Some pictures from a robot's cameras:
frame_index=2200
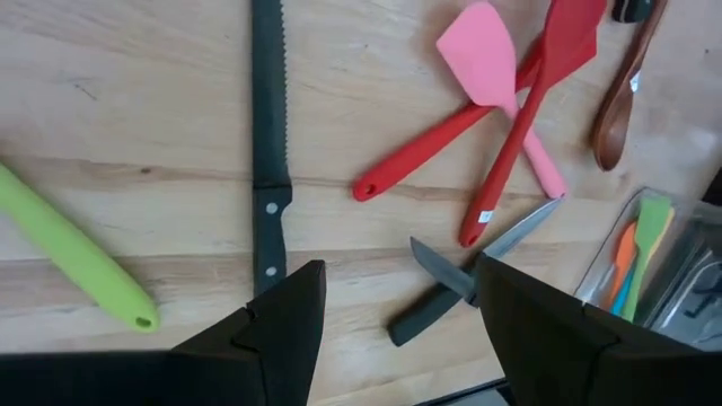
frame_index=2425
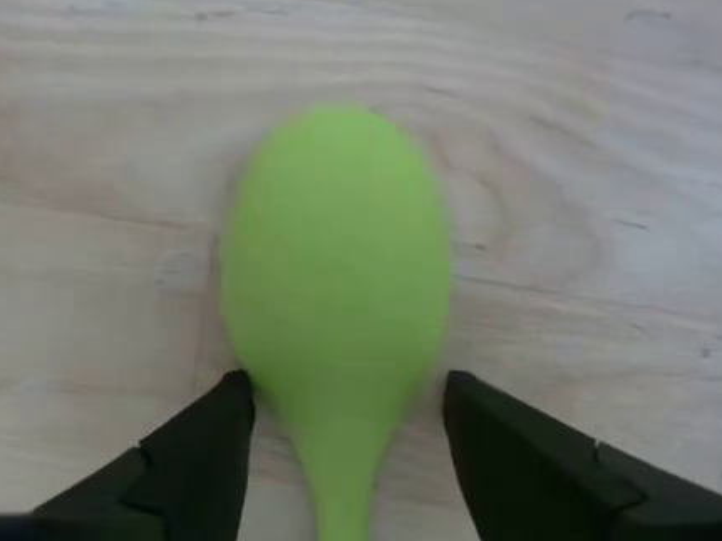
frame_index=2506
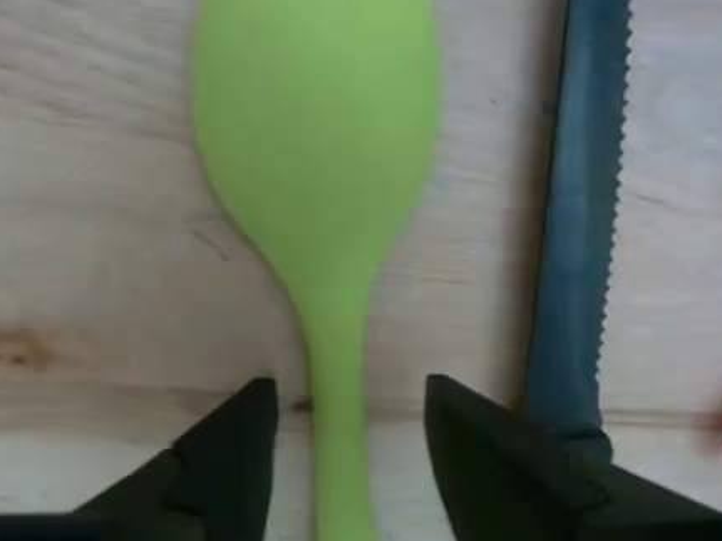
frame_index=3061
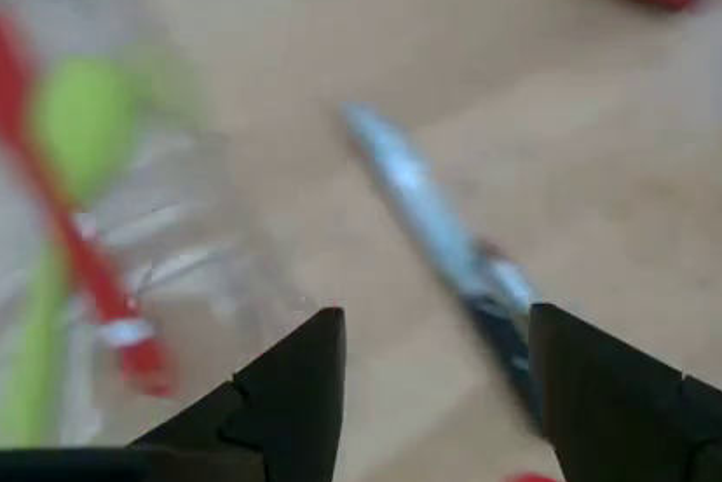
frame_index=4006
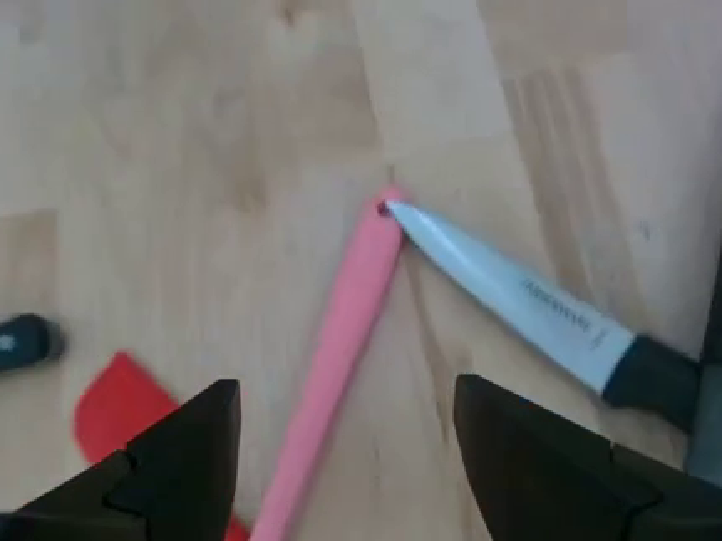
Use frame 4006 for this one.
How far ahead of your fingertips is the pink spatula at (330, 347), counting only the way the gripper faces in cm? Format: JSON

{"answer_cm": 7.0}

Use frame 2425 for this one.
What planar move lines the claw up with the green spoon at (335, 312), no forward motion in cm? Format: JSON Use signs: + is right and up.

{"right_cm": -0.3, "up_cm": 2.4}

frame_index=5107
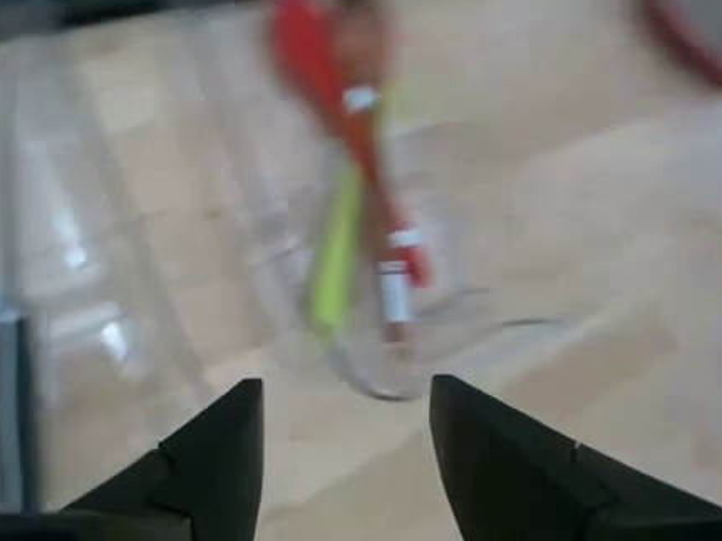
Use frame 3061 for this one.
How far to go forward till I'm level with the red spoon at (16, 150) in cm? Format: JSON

{"answer_cm": 14.7}

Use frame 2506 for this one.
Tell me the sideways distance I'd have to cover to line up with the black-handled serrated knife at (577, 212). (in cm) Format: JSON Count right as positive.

{"right_cm": 4.4}

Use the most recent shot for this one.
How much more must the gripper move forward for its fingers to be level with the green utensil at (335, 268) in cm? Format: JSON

{"answer_cm": 21.9}

